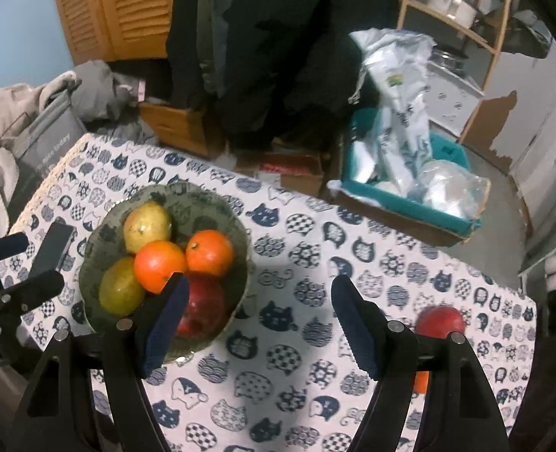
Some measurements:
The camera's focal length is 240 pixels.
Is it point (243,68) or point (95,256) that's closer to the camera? Point (95,256) is nearer.
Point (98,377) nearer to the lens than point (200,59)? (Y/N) Y
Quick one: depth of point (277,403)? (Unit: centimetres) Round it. The depth is 21 centimeters.
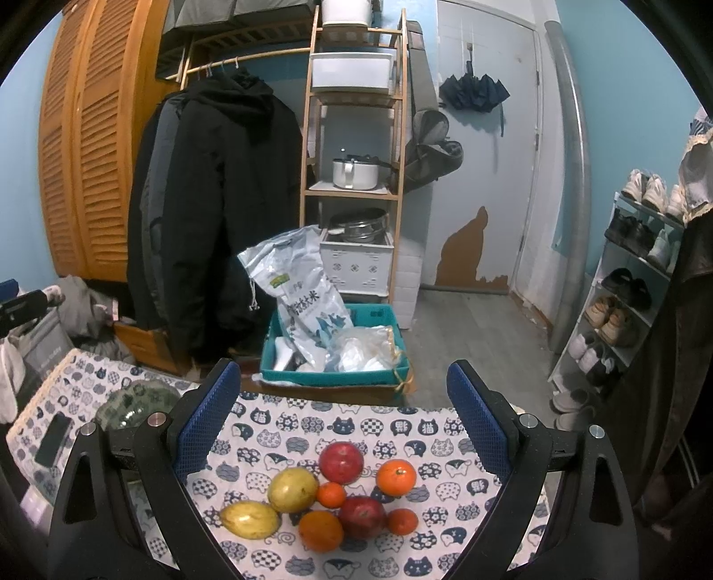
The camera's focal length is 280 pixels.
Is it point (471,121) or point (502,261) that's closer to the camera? Point (471,121) is nearer.
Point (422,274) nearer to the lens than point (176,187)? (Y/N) N
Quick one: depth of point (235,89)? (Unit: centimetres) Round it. The depth is 56 centimeters.
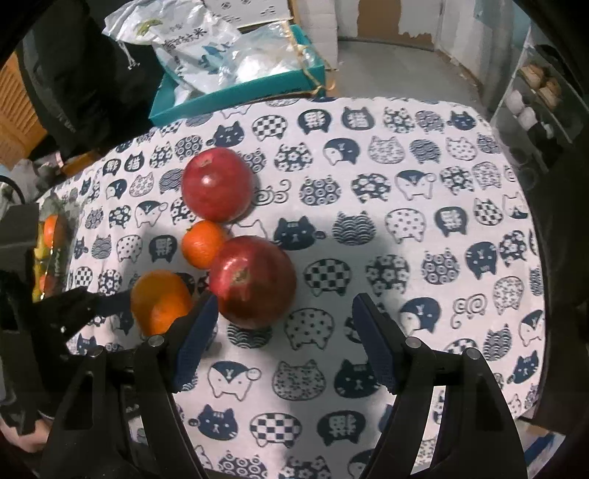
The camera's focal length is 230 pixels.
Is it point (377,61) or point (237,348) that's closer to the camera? Point (237,348) is nearer.
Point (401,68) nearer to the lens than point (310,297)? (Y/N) N
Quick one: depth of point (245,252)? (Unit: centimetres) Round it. The depth is 15 centimeters.
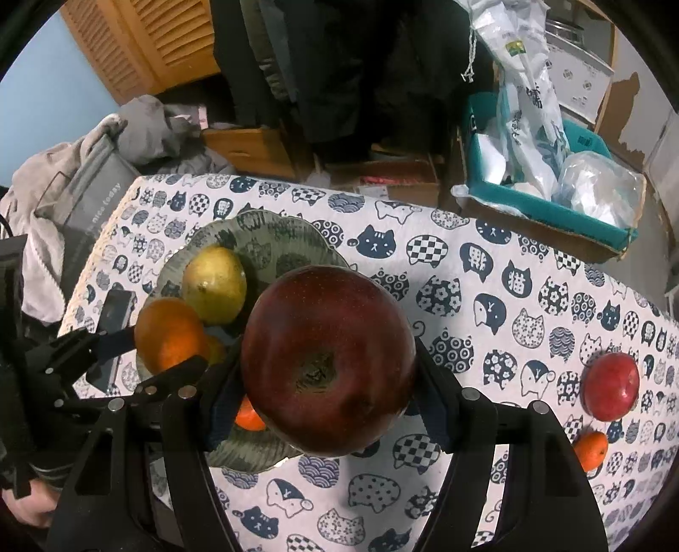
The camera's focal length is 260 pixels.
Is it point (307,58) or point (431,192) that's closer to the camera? Point (307,58) is nearer.
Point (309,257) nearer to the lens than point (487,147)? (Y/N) Y
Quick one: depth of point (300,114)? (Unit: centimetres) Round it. The depth is 39 centimeters.
